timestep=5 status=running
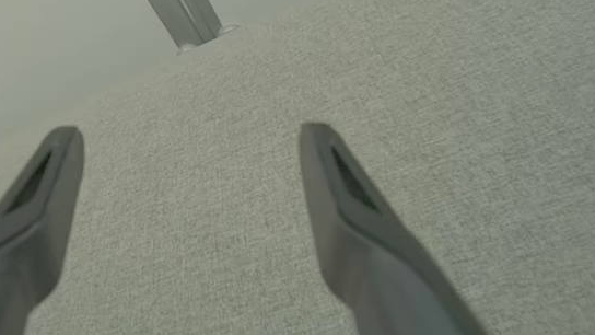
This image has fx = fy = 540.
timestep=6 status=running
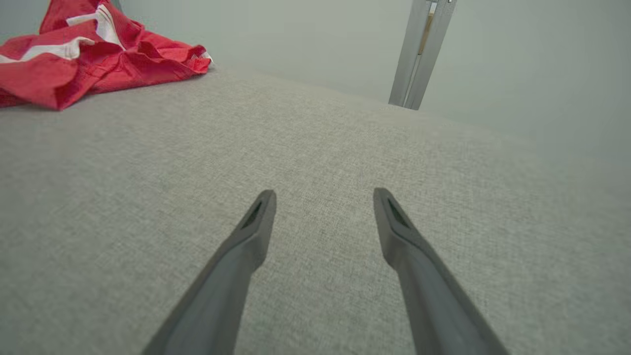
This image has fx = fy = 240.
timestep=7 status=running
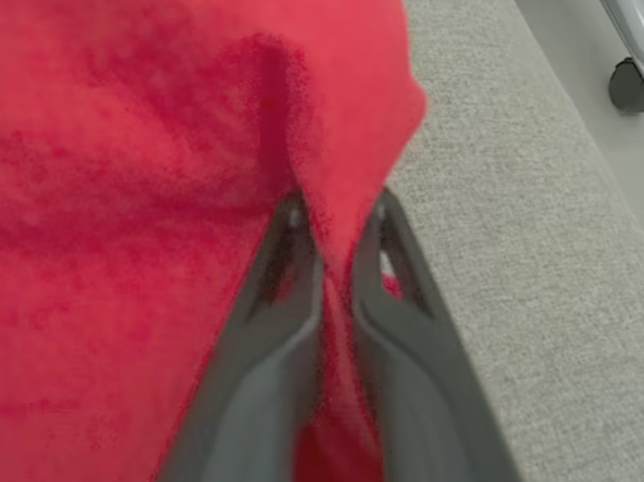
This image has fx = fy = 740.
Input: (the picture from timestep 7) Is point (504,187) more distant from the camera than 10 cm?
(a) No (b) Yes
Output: (b)
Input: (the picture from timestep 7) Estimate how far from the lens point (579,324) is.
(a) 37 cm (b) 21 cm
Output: (b)
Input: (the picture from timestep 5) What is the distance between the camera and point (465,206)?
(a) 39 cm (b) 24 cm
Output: (b)
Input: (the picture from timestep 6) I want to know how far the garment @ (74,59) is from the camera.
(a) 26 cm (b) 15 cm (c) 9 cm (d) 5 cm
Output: (a)
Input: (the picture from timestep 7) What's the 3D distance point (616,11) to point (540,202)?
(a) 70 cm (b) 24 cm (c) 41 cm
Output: (a)
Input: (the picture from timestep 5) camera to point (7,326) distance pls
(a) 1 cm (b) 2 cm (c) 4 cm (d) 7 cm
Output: (d)
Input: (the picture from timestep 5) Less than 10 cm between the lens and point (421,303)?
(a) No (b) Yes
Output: (b)
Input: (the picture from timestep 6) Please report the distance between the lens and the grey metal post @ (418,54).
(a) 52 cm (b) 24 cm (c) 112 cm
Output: (a)
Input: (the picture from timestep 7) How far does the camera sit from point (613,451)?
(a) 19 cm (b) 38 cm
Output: (a)
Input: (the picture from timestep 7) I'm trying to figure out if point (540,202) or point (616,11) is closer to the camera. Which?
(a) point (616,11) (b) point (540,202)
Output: (b)
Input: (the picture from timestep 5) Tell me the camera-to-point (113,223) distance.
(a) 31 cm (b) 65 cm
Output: (a)
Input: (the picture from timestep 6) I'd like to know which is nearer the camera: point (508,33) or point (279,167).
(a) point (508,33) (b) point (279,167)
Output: (b)
